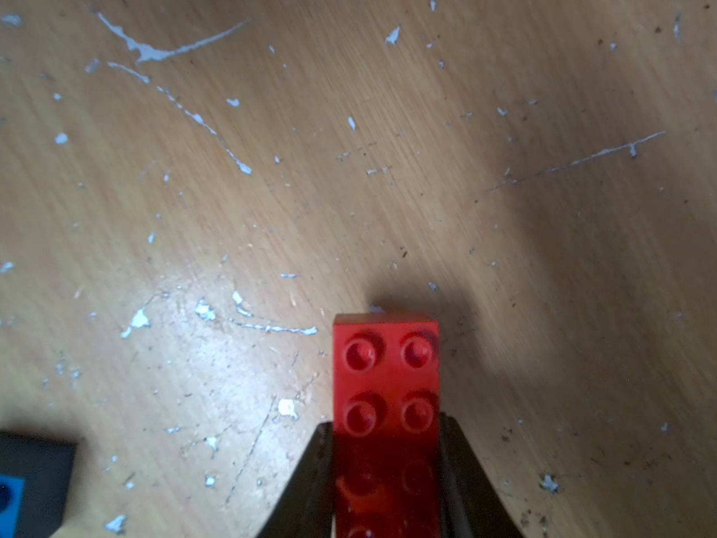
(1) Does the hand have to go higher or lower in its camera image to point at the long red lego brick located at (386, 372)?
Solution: Up.
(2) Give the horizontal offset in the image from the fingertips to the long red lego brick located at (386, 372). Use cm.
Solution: Right by 0.3 cm.
